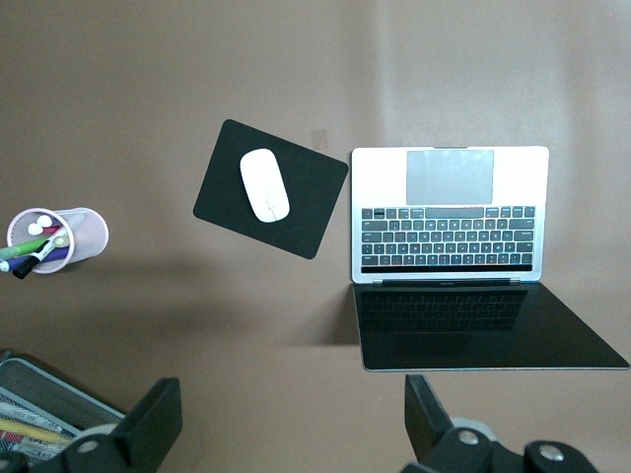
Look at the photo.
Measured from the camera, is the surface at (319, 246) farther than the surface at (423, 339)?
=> Yes.
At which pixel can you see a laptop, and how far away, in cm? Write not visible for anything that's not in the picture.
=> (450, 212), 59.4cm
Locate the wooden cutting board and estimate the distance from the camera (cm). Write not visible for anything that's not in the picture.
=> not visible
